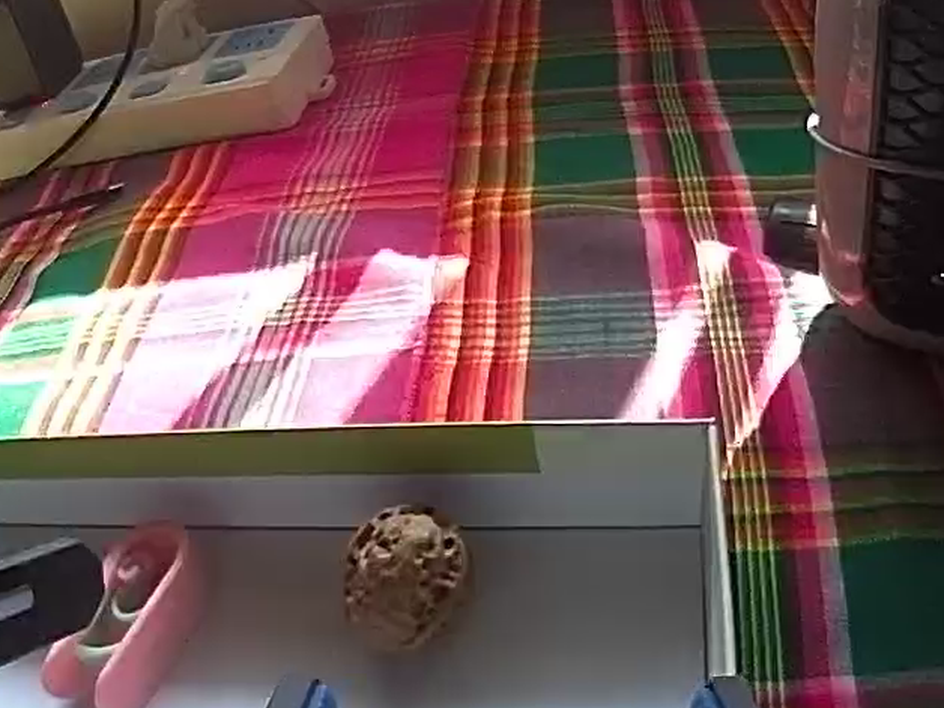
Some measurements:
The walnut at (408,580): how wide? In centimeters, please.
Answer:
2.6 centimeters
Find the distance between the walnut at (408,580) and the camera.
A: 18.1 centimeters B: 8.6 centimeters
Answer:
A
